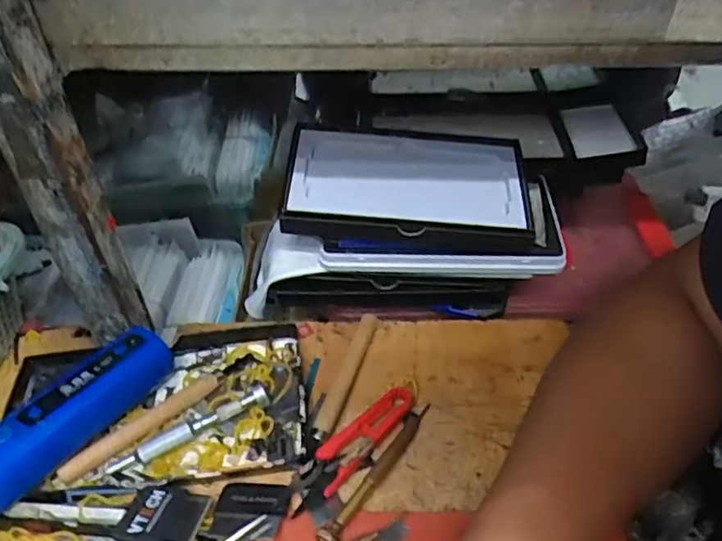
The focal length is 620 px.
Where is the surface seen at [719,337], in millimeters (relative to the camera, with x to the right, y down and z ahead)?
(194, 36, 329)

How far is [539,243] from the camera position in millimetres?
447

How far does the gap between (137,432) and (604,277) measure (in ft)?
1.21

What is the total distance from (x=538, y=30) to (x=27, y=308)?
1.582 ft

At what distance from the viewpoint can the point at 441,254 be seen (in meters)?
0.44

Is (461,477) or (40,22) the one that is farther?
(461,477)

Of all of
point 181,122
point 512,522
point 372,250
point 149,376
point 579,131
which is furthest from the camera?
point 181,122

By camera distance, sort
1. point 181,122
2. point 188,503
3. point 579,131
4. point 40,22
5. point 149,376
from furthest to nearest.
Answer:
1. point 181,122
2. point 579,131
3. point 149,376
4. point 188,503
5. point 40,22

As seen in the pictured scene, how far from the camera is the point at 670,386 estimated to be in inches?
12.61

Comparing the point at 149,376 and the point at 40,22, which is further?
the point at 149,376

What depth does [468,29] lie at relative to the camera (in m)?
0.29

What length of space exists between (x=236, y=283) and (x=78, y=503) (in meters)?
0.29

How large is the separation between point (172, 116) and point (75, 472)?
1.548 feet

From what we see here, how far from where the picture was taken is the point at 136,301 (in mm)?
413

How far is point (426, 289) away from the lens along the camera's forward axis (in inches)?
18.10

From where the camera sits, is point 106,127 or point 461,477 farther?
point 106,127

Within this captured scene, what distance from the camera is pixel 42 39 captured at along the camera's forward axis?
11.96 inches

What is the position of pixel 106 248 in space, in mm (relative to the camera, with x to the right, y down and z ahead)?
(-149, -13, 371)

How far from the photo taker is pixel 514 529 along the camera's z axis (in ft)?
0.84

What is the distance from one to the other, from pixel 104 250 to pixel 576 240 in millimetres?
380

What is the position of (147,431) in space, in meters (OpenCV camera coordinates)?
(-0.129, 0.097, 0.381)

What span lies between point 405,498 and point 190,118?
532mm

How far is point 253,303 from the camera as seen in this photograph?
0.47 m
